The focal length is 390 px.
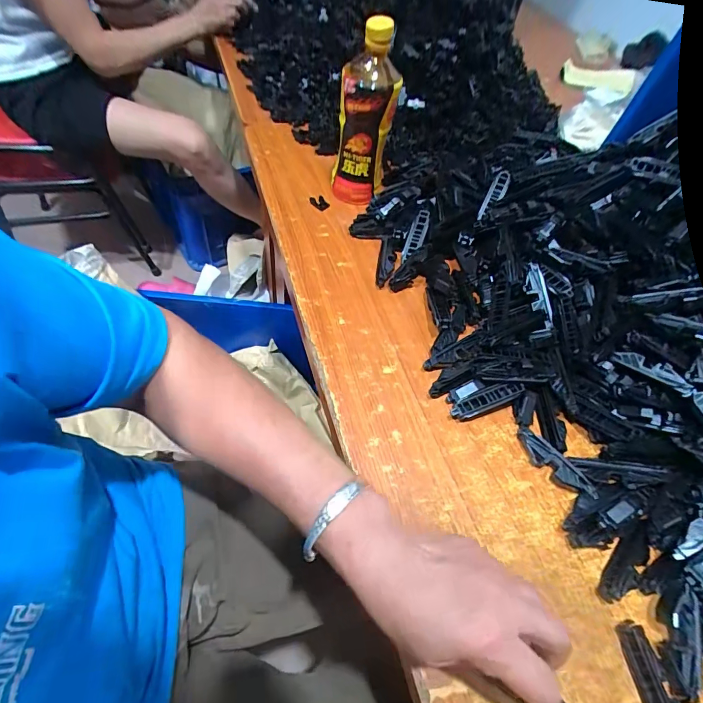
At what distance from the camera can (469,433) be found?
38.5 cm

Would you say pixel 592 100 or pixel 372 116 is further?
pixel 592 100

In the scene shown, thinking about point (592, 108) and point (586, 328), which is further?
point (592, 108)

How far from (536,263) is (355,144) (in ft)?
0.88

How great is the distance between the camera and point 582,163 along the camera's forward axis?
51.3cm

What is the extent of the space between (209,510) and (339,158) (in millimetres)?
474

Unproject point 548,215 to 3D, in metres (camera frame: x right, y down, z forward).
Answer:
(0.233, -0.161, 0.476)

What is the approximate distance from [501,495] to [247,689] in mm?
317

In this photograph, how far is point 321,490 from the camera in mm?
262

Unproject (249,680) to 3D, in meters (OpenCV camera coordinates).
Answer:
(-0.103, 0.333, 0.388)

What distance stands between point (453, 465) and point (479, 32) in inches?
26.23

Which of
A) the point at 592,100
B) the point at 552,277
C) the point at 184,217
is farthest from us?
the point at 184,217

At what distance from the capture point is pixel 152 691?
0.30 m

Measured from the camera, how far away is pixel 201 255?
51.45 inches

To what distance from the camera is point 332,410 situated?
38.3 cm

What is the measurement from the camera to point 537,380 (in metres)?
0.39

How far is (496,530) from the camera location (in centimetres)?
33.4

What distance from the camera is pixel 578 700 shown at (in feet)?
0.90

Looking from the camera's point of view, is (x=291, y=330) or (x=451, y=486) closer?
(x=451, y=486)

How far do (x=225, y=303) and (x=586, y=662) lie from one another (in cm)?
77.6

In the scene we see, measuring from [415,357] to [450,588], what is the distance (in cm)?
24.0

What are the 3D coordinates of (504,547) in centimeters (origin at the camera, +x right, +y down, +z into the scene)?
(12.7, 16.3, 32.6)

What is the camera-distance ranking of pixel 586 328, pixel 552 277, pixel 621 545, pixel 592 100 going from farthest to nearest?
pixel 592 100
pixel 552 277
pixel 586 328
pixel 621 545
